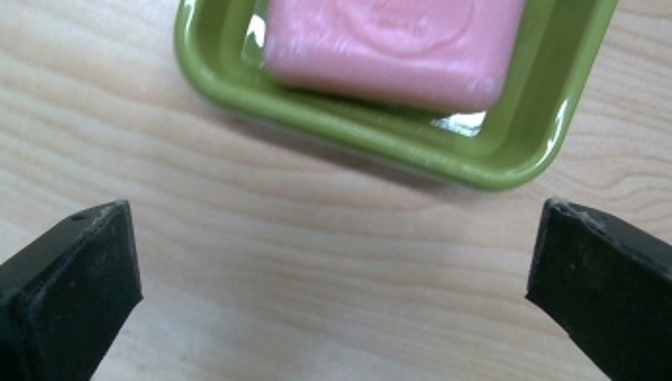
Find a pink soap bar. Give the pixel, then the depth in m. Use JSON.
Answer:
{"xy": [395, 30], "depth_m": 0.126}

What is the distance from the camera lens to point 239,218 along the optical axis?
6.63 inches

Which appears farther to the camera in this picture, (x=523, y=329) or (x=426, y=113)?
(x=523, y=329)

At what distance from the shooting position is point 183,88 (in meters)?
0.161

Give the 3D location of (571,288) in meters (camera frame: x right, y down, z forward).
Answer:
(0.045, 0.019, 0.083)

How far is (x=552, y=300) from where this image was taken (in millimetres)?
88

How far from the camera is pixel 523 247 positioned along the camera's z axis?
18.1 cm

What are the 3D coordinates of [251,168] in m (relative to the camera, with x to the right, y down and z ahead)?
(-0.034, -0.009, 0.167)

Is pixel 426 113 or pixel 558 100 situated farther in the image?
pixel 426 113

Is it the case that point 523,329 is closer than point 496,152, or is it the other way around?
point 496,152

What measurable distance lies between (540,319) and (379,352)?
0.071 metres

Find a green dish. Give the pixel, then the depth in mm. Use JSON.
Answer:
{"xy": [366, 140], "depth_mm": 135}

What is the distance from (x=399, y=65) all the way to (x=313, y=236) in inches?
3.00

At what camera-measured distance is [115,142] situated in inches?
6.33

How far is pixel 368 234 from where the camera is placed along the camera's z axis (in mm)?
174

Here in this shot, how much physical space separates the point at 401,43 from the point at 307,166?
0.202 feet

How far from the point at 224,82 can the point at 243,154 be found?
0.041 meters

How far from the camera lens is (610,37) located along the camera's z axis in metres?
0.175

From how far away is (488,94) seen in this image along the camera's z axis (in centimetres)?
13.2
